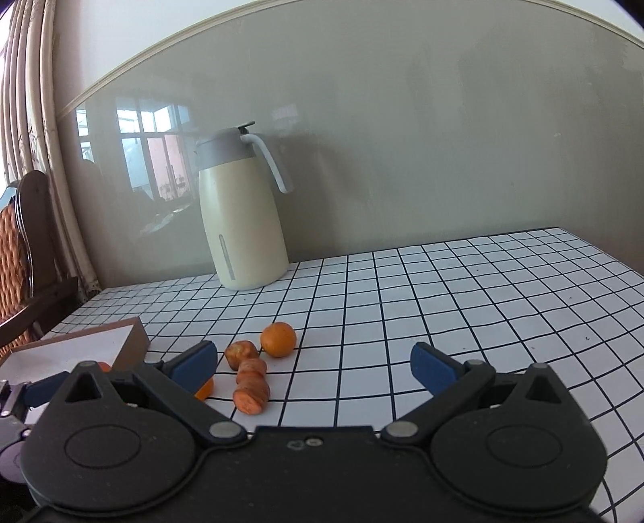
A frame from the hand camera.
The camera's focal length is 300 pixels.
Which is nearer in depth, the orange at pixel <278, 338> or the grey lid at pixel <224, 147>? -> orange
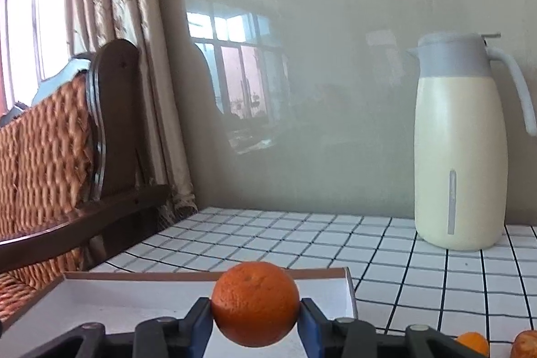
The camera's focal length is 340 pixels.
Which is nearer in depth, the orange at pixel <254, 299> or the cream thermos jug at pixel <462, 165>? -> orange
